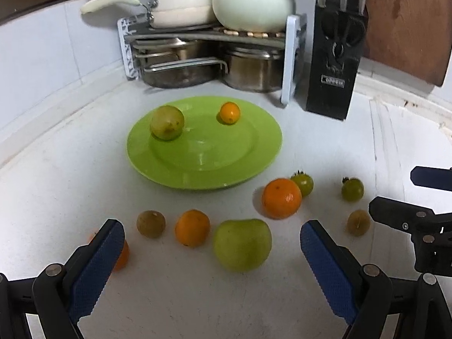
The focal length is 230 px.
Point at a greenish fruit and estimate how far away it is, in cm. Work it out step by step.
Pixel: (167, 123)
Edges: (163, 140), (171, 105)
Span in pixels = sqrt((171 - 163)^2 + (140 - 105)^2) = 36 px
Actual span ≈ 5.1 cm
Depth = focal length * actual span / span in pixels = 230 * 5.1 / 36 = 32.6 cm
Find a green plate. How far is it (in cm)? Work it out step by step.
Pixel: (203, 162)
Edges: (125, 143), (282, 143)
Span in pixels = 282 - 125 = 157 px
Actual span ≈ 21.6 cm
Depth = focal length * actual span / span in pixels = 230 * 21.6 / 157 = 31.6 cm
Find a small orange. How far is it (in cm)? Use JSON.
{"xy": [229, 112], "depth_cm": 35.2}
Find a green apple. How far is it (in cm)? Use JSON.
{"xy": [241, 245], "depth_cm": 17.1}
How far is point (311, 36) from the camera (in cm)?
47.5
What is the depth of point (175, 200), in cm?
26.1
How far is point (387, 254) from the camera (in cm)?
18.1
